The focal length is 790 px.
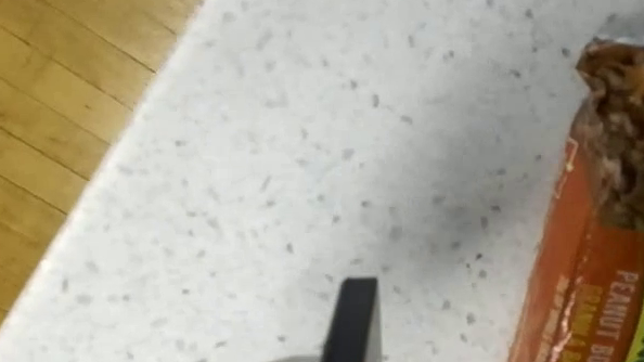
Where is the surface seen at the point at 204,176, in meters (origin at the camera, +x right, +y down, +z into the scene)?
(-0.026, -0.001, 0.187)

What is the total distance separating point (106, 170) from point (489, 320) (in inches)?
3.79

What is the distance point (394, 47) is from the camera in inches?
6.86

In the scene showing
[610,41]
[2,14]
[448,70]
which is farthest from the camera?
[2,14]

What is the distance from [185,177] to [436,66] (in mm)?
62

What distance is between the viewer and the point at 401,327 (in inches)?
7.63

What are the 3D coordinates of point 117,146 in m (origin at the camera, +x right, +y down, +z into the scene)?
(-0.045, -0.007, 0.187)

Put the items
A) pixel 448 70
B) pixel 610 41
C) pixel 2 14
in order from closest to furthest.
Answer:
1. pixel 610 41
2. pixel 448 70
3. pixel 2 14

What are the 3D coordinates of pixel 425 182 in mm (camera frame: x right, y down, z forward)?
(24, 0, 182)

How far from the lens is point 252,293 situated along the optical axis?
194mm

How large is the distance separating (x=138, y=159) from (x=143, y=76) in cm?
91.9

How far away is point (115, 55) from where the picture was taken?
107.0 cm

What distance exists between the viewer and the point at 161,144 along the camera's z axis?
18.5 centimetres

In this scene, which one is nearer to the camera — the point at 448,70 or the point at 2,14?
the point at 448,70

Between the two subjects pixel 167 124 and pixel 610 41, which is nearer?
pixel 610 41

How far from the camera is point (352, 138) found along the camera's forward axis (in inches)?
7.13

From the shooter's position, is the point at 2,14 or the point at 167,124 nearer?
the point at 167,124

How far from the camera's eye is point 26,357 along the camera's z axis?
204 millimetres

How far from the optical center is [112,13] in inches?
41.49

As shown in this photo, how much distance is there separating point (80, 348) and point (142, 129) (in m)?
0.06

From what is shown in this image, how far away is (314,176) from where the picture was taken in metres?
0.18

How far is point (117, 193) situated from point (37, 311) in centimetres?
3.7

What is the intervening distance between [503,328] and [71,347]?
10.6 cm
